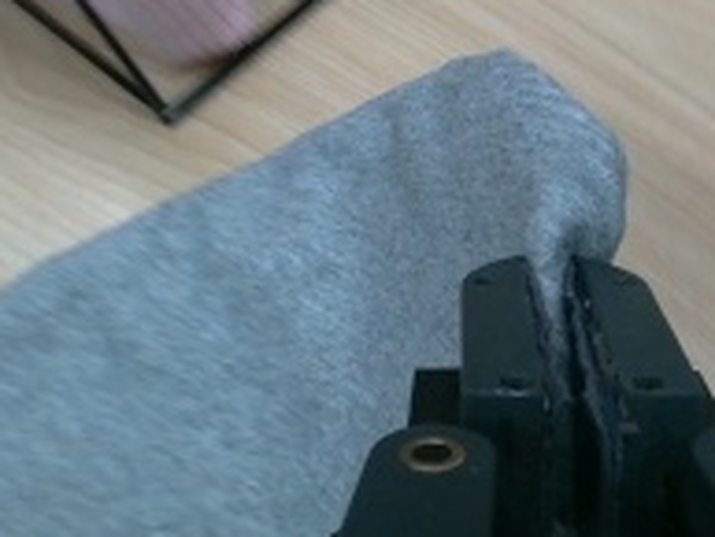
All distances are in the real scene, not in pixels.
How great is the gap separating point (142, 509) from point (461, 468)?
0.149 metres

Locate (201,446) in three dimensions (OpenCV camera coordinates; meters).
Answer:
(-0.037, 0.043, 0.202)

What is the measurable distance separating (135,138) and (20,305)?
0.060 m

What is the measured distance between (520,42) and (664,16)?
0.158ft

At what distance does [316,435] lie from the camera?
0.196 meters

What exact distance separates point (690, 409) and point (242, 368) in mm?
148

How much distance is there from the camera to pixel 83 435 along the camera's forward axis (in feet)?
0.686

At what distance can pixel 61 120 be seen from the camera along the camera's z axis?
262 millimetres

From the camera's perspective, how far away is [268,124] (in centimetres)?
25.1

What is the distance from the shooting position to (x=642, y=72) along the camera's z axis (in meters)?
0.240

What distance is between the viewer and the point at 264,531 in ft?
0.624

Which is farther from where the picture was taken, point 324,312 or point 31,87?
point 31,87

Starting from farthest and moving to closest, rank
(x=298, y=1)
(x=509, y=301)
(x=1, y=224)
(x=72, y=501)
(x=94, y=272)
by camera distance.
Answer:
(x=298, y=1), (x=1, y=224), (x=94, y=272), (x=72, y=501), (x=509, y=301)

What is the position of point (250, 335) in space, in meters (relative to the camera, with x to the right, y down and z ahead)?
(-0.026, 0.017, 0.210)

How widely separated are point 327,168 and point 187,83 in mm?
69

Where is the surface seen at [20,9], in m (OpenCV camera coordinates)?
(-0.110, -0.086, 0.287)

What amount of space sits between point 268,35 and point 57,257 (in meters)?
0.095

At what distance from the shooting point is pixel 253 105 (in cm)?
25.4

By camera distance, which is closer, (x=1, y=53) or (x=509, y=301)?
(x=509, y=301)

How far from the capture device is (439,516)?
62mm

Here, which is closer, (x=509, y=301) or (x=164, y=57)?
(x=509, y=301)

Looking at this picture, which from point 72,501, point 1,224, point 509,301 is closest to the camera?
point 509,301

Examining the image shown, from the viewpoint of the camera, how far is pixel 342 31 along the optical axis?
263 millimetres
